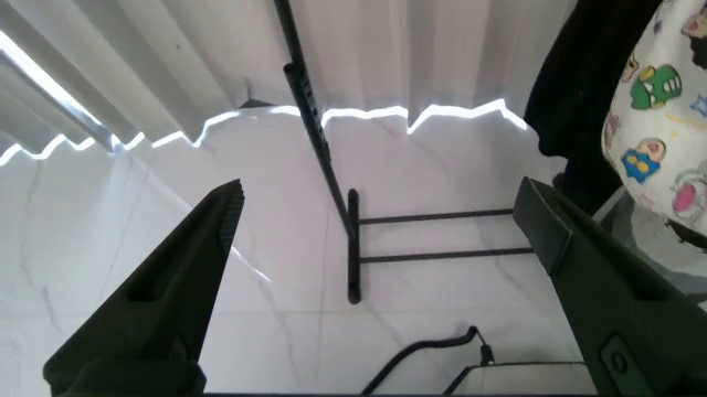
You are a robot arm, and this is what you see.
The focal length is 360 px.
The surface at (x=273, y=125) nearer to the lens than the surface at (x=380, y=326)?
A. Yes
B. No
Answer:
B. No
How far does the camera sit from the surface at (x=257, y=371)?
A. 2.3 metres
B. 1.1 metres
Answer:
B. 1.1 metres
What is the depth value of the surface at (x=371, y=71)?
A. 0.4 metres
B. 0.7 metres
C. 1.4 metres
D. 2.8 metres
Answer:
C. 1.4 metres
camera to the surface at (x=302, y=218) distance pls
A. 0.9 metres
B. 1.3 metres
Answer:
B. 1.3 metres
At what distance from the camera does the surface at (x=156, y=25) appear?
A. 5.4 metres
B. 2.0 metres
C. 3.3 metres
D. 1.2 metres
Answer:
D. 1.2 metres
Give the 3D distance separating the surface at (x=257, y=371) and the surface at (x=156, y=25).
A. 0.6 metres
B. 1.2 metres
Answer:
B. 1.2 metres
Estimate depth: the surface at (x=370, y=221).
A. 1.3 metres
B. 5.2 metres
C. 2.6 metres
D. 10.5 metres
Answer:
A. 1.3 metres
